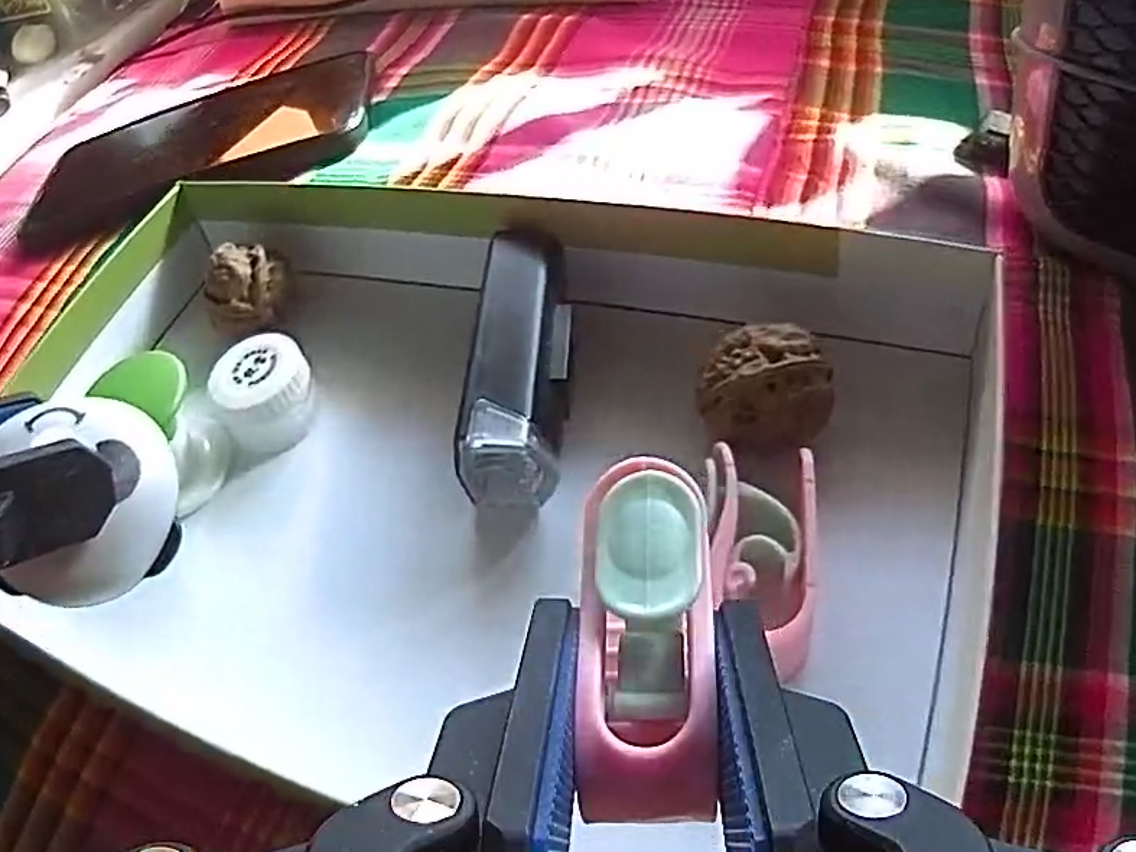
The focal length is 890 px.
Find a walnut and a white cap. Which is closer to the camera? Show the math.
Walnut: at (765, 383), depth ≈ 18.4 cm
White cap: at (260, 383), depth ≈ 21.0 cm
Compare the depths: 18.4 < 21.0
Answer: walnut
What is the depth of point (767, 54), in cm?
32.5
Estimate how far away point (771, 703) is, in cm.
9.4
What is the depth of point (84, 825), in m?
0.16
